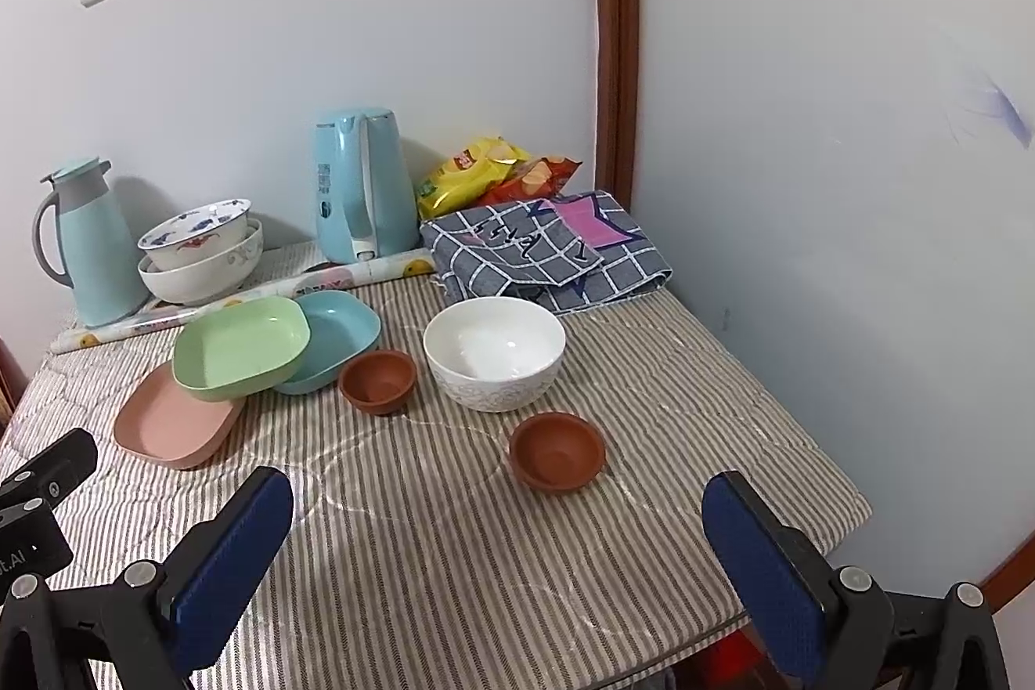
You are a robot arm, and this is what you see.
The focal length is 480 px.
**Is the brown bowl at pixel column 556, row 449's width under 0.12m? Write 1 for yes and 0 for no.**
1

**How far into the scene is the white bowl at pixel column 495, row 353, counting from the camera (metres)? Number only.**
0.457

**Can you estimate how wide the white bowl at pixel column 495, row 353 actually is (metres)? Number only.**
0.118

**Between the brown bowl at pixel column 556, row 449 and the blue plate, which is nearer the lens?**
brown bowl

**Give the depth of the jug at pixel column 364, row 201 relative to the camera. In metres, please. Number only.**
0.535

